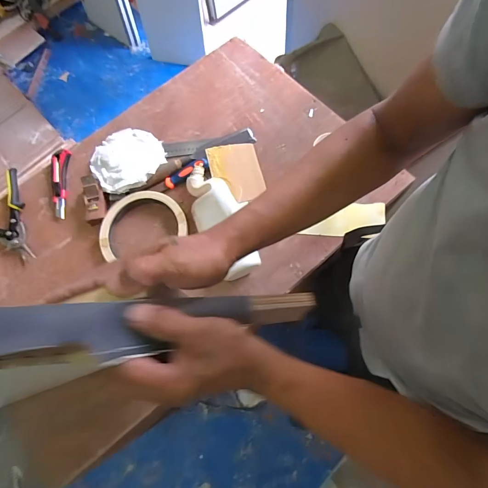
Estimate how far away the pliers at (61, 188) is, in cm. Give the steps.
Opposite edges: (61, 149), (56, 217)
True size across the line of sight: about 16.0 cm
Size in the image = sqrt((61 - 56)^2 + (217 - 149)^2) = 68 px
Focal length: about 310 px
Distance from the camera = focal length * true size / size in the image = 310 * 16.0 / 68 = 72.9 cm
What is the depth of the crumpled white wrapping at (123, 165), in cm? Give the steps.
Opposite edges: (93, 176), (161, 142)
True size across the line of sight: about 17.6 cm
Size in the image = sqrt((161 - 93)^2 + (176 - 142)^2) = 76 px
Distance from the camera = focal length * true size / size in the image = 310 * 17.6 / 76 = 71.8 cm
